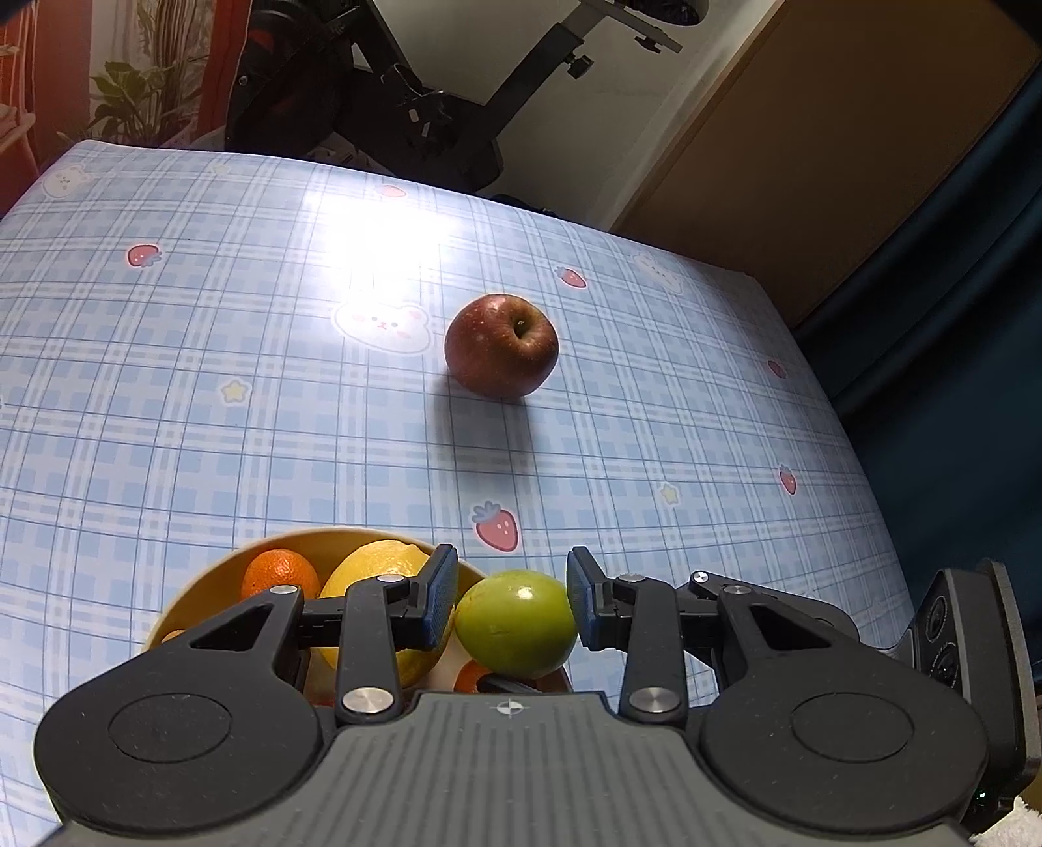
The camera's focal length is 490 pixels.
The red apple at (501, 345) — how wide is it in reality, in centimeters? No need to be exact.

6 cm

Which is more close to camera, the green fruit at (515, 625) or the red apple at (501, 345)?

the green fruit

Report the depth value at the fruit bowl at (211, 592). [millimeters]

166 mm

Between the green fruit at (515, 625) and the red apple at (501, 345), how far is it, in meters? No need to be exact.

0.16 m

